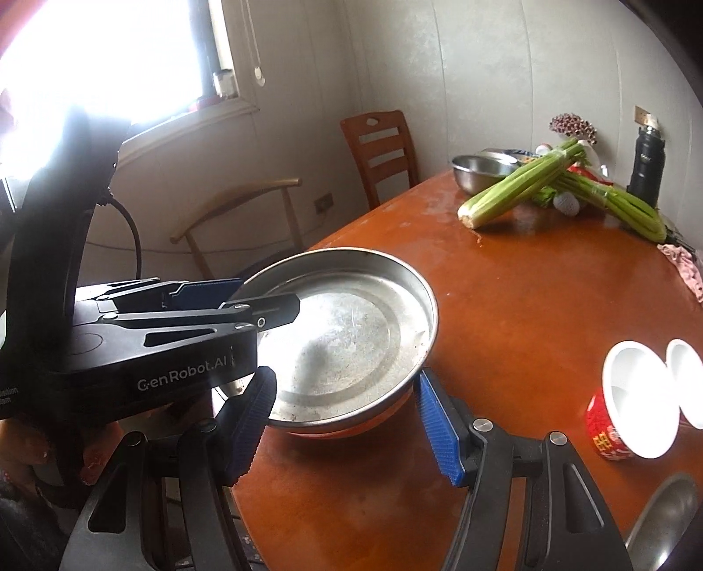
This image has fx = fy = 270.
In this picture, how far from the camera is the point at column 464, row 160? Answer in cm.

51.3 cm from the camera.

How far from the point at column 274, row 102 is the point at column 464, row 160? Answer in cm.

Just about 78.9 cm.

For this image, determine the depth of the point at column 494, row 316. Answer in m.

About 0.257 m.

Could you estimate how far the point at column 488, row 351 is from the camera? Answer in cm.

Roughly 22.8 cm.

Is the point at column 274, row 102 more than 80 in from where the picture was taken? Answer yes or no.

no

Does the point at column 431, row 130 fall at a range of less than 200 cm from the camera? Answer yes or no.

yes

